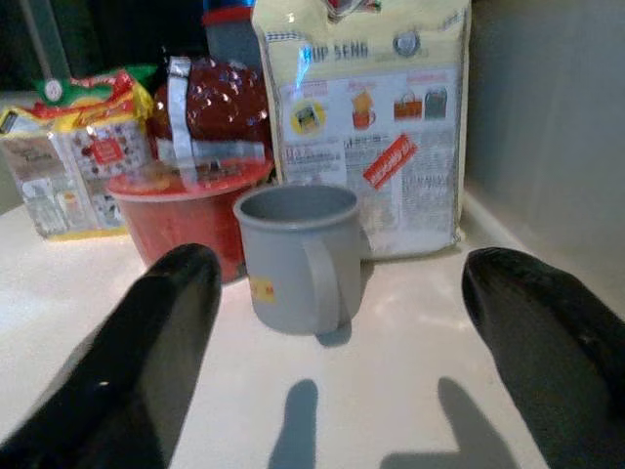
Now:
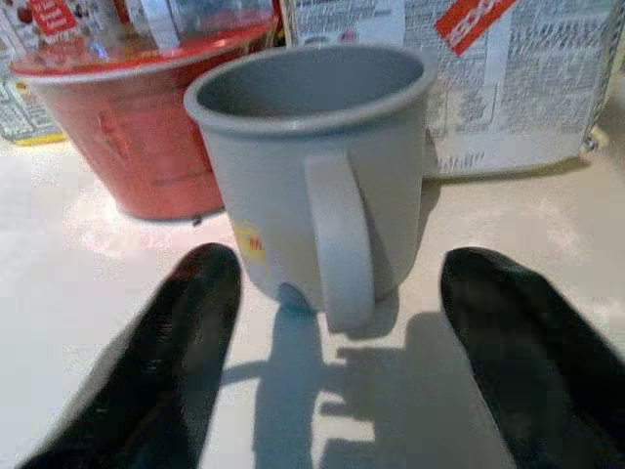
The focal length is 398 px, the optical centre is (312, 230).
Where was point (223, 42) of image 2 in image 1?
[244, 179]
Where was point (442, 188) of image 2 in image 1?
[374, 265]
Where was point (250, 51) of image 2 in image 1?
[257, 184]
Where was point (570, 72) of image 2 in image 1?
[436, 200]
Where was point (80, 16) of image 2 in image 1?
[127, 153]
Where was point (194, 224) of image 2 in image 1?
hidden
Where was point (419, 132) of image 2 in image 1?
[357, 232]
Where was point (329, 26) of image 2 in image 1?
[306, 174]
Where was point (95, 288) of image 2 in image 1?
hidden
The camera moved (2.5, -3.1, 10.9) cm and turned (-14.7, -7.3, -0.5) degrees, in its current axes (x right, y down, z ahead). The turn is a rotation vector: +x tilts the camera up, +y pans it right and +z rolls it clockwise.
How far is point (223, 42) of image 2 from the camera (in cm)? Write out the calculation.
Match in image 1: (244, 179)
Lens distortion: small
Without the rotation = (244, 179) rotated by (14.7, 7.3, 0.5) degrees = (294, 70)
Shift in x = 294 - 223 = 71 px
Pixels from centre = 294 - 312 = -18 px
Depth = (focal length × move right - pixels from centre × move ahead) / shift = (398 × 2.5 - (-18) × 10.9) / 71 = (995 - (-196.2)) / 71 = 1191.2 / 71 = 16.8 cm
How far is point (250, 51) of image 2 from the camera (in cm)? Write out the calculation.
Match in image 1: (257, 184)
Lens distortion: small
Without the rotation = (257, 184) rotated by (14.7, 7.3, 0.5) degrees = (307, 75)
Shift in x = 307 - 250 = 57 px
Pixels from centre = 307 - 312 = -5 px
Depth = (focal length × move right - pixels from centre × move ahead) / shift = (398 × 2.5 - (-5) × 10.9) / 57 = (995 - (-54.5)) / 57 = 1049.5 / 57 = 18.4 cm
